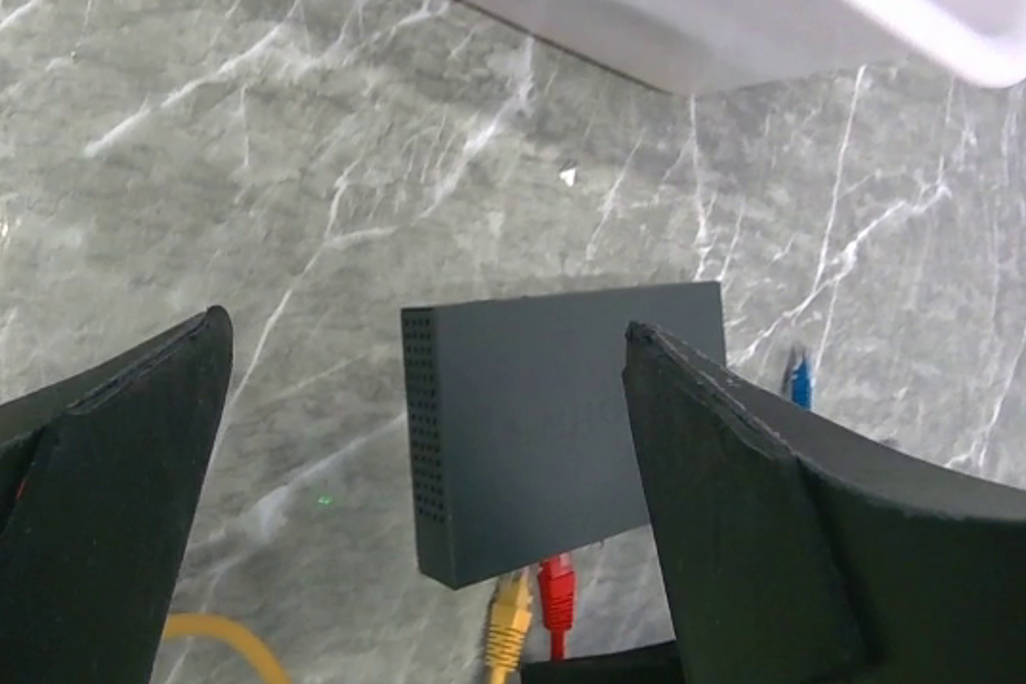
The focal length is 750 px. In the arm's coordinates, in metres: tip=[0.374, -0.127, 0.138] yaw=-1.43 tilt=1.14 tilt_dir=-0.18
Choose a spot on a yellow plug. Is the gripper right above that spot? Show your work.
Yellow plug: at (511, 608)
Where the gripper would land: (230, 344)
Error right in the image ≈ 0.111 m
Error up in the image ≈ -0.099 m
Image right, in the arm's axes = (cos(yaw), sin(yaw)) = (cos(-1.43), sin(-1.43)) = (0.140, -0.990)
Image up, in the arm's axes = (-sin(yaw), cos(yaw)) = (0.990, 0.140)
Move = error right · image right + error up · image up = 0.111 · (0.140, -0.990) + (-0.099) · (0.990, 0.140) = (-0.082, -0.124) m
Target = tip + move = (0.374, -0.127) + (-0.082, -0.124) = (0.292, -0.251) m
Length of the move = √((-0.082)² + (-0.124)²) = 0.149 m
Lined up (within 0.02 m)? 0.149 ≥ 0.02, so no
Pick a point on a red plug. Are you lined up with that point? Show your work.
Red plug: at (558, 583)
Where the gripper would land: (230, 344)
Error right in the image ≈ 0.130 m
Error up in the image ≈ -0.091 m
Image right, in the arm's axes = (cos(yaw), sin(yaw)) = (cos(-1.43), sin(-1.43)) = (0.140, -0.990)
Image up, in the arm's axes = (-sin(yaw), cos(yaw)) = (0.990, 0.140)
Move = error right · image right + error up · image up = 0.130 · (0.140, -0.990) + (-0.091) · (0.990, 0.140) = (-0.072, -0.141) m
Target = tip + move = (0.374, -0.127) + (-0.072, -0.141) = (0.302, -0.268) m
Length of the move = √((-0.072)² + (-0.141)²) = 0.158 m
Lined up (within 0.02 m)? 0.158 ≥ 0.02, so no
